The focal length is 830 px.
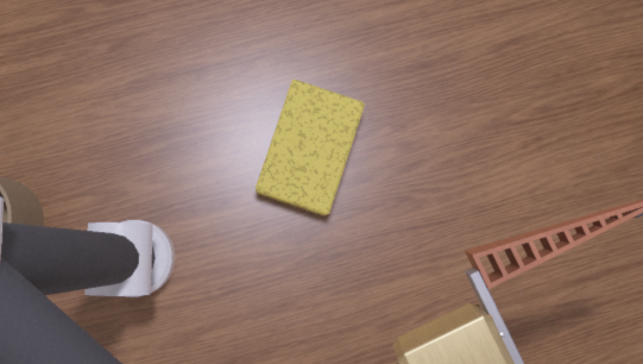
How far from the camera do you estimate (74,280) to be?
19.65 inches

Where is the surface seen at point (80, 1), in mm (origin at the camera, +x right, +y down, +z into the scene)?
(-236, -176, 805)

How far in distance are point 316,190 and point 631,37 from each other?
0.360 meters

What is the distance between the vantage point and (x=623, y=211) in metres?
0.492

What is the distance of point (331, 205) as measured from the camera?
76.8 cm

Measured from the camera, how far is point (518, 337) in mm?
805

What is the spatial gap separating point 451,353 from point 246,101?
0.401m

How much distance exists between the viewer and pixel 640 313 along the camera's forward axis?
0.815 m

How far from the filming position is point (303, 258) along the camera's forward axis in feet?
2.619

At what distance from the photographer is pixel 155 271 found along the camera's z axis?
75.4 centimetres

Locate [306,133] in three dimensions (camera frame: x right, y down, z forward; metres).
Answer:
(-0.014, -0.045, 0.771)

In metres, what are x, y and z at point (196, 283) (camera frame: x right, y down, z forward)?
(-0.118, 0.096, 0.790)

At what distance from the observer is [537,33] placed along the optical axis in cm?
83.2

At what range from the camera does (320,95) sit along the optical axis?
30.50 inches

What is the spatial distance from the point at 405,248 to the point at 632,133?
10.04 inches
